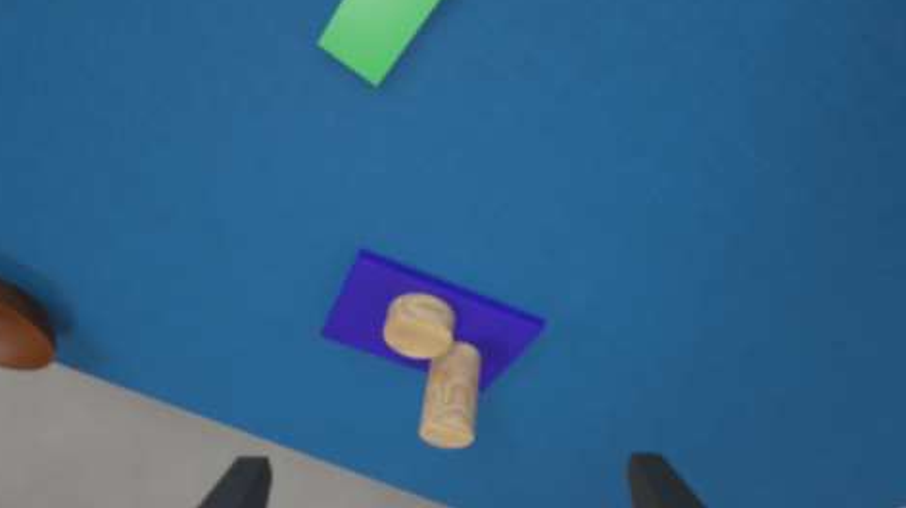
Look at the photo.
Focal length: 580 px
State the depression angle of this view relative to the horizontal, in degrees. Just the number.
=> 46
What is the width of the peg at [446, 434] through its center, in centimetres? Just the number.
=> 3
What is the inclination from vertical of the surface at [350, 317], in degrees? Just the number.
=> 90
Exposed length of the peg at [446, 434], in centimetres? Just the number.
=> 6
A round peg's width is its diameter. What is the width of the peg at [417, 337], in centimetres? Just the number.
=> 4
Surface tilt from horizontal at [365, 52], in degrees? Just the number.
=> 0
